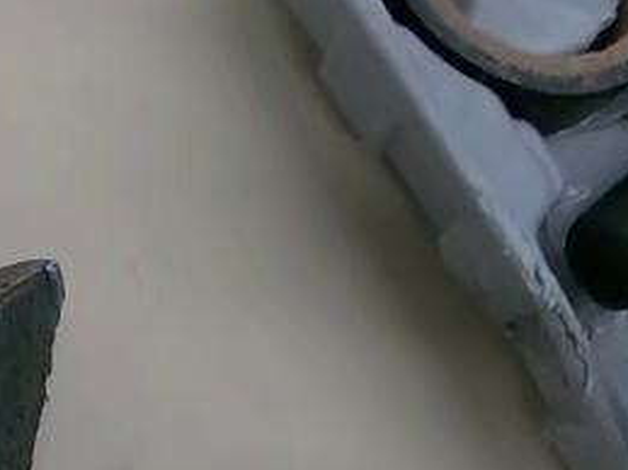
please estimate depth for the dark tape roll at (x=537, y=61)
Depth: 4.5 inches.
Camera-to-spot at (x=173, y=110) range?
Roughly 4.7 inches from the viewpoint.
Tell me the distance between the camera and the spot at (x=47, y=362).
Looks like 3.9 inches.
